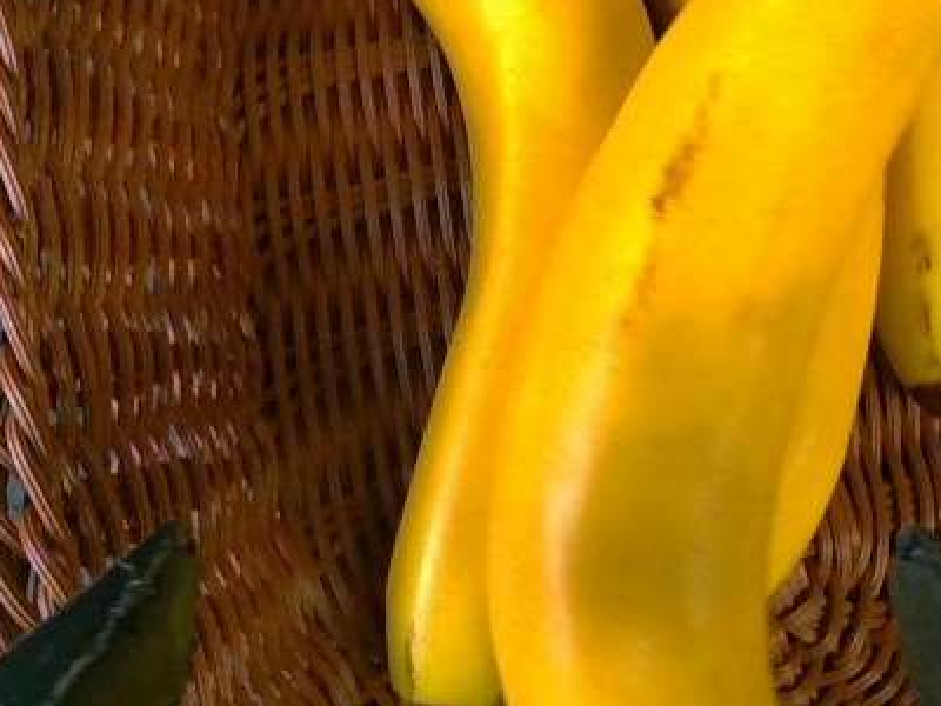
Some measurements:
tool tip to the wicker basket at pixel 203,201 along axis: 4.1 inches
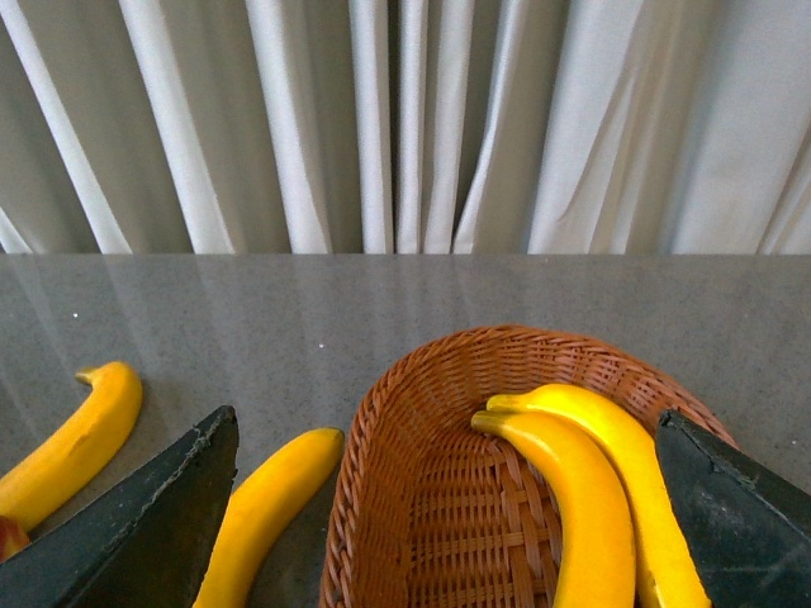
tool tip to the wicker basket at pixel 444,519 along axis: 5.4 inches
